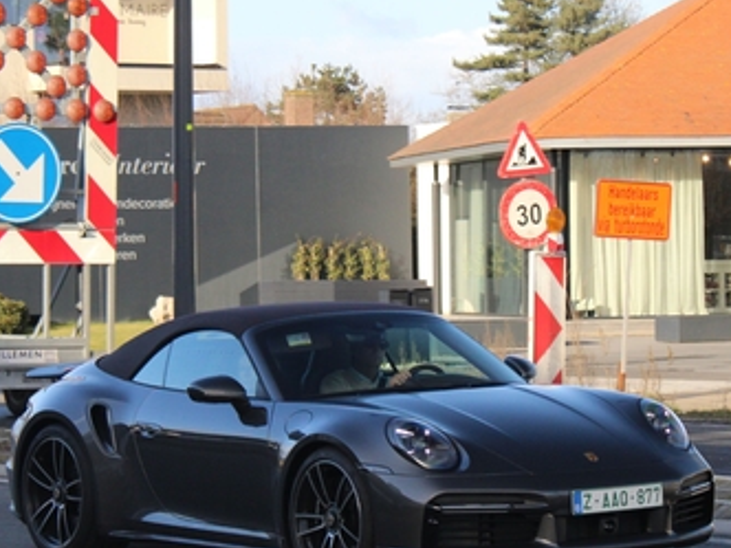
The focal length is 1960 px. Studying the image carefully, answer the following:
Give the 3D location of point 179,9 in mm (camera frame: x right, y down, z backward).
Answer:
(-1514, -2150, -15973)

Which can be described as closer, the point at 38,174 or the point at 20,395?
the point at 38,174

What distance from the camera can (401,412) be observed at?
28.9 ft

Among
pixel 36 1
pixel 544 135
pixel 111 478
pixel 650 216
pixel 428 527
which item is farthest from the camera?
pixel 544 135

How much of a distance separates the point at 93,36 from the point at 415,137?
36560mm

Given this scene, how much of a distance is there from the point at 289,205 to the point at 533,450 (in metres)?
42.1

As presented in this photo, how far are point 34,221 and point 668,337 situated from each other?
2146cm

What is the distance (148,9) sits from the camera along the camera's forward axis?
6880cm

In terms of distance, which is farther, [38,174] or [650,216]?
[650,216]

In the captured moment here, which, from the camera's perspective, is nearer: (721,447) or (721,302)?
(721,447)

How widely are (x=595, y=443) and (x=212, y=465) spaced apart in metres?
1.92

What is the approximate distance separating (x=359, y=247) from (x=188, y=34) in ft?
113

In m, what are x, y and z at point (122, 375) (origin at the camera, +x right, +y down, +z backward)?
(-1.28, 0.53, -10.28)

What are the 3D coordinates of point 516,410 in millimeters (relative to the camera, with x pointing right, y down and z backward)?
(687, 622, -8927)

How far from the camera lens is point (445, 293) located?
4727cm

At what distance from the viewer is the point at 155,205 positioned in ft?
161

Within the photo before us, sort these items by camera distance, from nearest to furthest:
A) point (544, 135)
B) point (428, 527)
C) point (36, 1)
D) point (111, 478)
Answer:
point (428, 527) < point (111, 478) < point (36, 1) < point (544, 135)

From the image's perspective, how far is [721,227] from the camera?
42449 millimetres

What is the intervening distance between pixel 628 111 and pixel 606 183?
22846 mm

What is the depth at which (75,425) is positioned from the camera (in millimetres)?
10230

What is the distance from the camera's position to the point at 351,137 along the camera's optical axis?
169 feet

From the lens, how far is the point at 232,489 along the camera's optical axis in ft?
30.6

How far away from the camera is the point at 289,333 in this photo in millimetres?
9665
